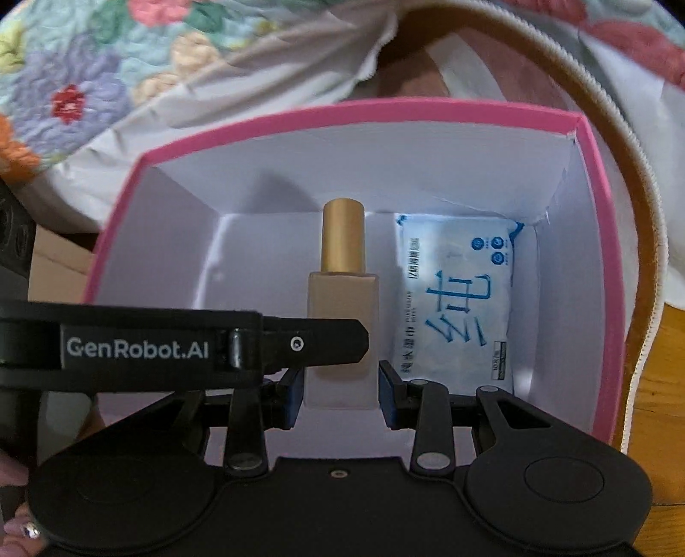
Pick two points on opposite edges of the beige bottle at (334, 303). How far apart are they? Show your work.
Real size ≈ 3.1 cm
Opposite edges: (307, 303), (378, 304)
Size in pixels = sqrt((378 - 307)^2 + (304 - 303)^2) = 71 px
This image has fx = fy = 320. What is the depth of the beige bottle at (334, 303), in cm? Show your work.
Distance = focal length * real size / size in pixels = 320 * 3.1 / 71 = 14.0 cm
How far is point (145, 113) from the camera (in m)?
0.23
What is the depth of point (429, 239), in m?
0.19
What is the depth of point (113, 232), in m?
0.18
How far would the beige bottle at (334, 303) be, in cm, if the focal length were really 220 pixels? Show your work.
Distance = focal length * real size / size in pixels = 220 * 3.1 / 71 = 9.6 cm
